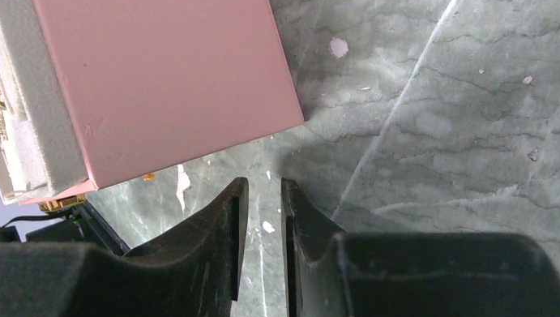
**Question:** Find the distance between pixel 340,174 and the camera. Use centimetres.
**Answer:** around 13.2 centimetres

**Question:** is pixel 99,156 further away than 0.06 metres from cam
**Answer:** yes

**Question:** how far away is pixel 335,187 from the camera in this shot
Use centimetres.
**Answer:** around 13.6 centimetres

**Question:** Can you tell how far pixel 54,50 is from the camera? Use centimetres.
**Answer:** around 8.2 centimetres

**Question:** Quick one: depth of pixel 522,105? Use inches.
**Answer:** around 3.3 inches

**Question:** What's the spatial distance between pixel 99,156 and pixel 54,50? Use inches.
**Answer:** around 1.1 inches

